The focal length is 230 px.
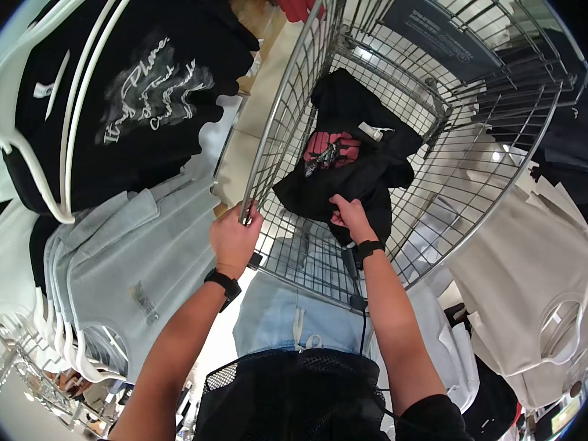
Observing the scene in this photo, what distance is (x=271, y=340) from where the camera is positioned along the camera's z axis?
449 millimetres

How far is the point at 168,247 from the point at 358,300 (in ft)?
1.861

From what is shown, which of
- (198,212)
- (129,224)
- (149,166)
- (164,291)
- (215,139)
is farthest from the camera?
(215,139)

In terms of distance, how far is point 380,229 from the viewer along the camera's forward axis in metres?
0.588

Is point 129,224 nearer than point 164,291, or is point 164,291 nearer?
point 129,224

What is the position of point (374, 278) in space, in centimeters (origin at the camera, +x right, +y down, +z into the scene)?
(15.6, 11.1, 40.5)

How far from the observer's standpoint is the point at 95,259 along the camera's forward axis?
0.347 meters

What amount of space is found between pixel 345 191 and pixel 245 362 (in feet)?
1.497

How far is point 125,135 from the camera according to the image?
1.157 feet

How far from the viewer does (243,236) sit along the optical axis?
387mm

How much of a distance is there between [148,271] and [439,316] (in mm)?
1038

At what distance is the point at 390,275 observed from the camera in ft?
1.268

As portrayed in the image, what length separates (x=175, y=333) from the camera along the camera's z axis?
0.842 feet

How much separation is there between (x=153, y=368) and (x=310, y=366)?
261mm

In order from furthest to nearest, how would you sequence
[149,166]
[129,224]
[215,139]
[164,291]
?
[215,139], [164,291], [149,166], [129,224]

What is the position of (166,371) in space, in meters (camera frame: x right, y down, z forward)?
(-0.158, 0.188, 0.203)

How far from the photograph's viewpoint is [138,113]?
0.334 metres

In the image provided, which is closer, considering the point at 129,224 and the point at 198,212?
the point at 129,224

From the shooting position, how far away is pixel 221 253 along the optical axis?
1.272 feet

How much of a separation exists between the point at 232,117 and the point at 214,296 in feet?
3.092

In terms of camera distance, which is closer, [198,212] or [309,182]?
[309,182]

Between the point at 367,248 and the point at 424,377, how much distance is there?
28.5 centimetres

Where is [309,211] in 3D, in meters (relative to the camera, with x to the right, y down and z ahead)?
(0.041, -0.024, 0.601)
